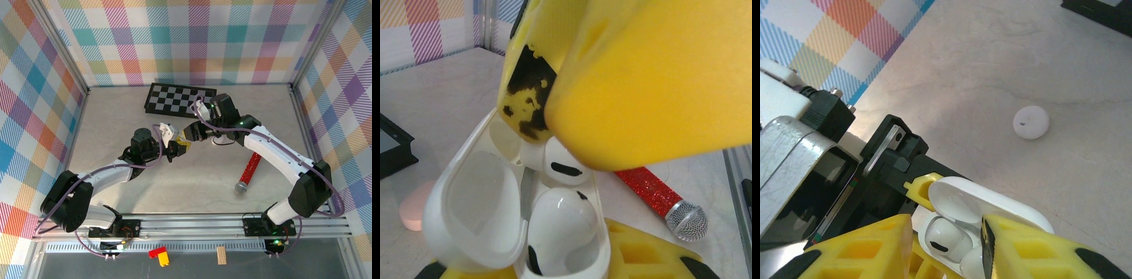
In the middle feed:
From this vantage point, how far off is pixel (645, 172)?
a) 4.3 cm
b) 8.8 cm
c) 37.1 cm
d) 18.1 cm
c) 37.1 cm

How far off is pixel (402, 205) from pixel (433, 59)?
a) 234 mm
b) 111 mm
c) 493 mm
c) 493 mm

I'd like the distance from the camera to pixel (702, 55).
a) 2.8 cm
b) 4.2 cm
a) 2.8 cm

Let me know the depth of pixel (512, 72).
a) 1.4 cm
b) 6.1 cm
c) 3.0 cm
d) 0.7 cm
b) 6.1 cm

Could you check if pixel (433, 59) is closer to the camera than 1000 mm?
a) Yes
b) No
a) Yes

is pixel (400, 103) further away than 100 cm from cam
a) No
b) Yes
a) No

